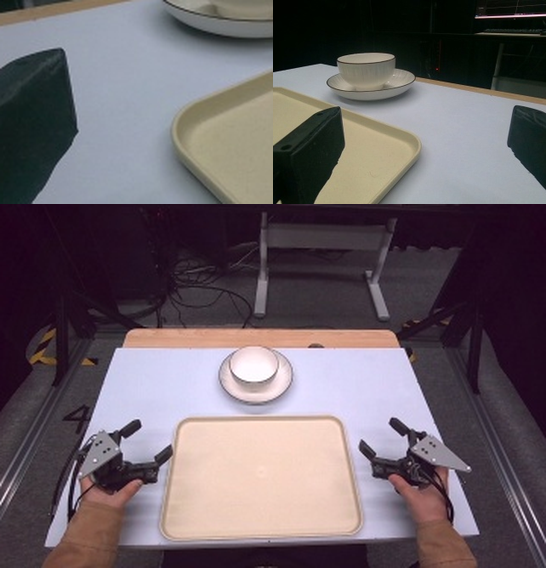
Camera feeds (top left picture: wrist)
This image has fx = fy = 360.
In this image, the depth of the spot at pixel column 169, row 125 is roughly 8.4 inches.
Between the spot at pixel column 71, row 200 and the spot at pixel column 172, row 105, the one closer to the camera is the spot at pixel column 71, row 200.
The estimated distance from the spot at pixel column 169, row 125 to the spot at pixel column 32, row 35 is 7.2 inches.
